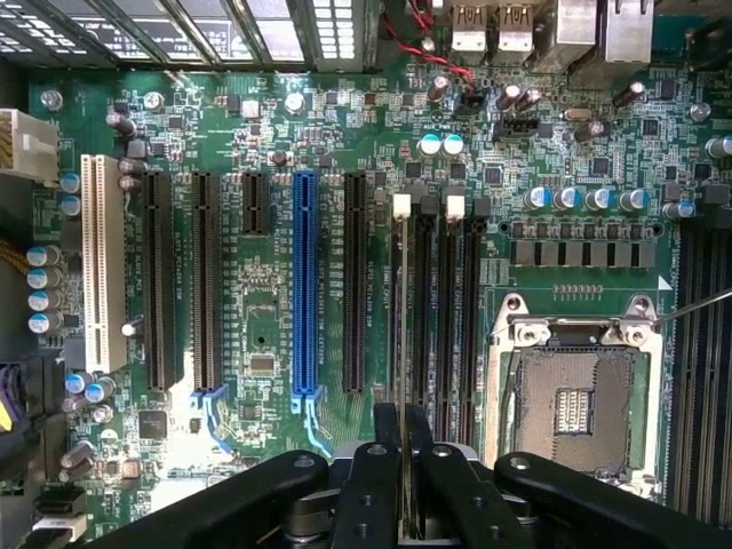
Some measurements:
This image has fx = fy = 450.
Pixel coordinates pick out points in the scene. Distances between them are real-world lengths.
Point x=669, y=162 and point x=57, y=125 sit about 258 mm from each other.
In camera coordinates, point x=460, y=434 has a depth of 193 mm.
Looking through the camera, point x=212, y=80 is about 185 mm away.
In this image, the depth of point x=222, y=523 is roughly 79 mm.
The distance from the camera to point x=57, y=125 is 185 mm.
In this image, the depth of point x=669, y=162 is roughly 190 mm.
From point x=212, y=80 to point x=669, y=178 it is 197 mm.
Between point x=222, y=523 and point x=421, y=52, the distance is 168 mm.
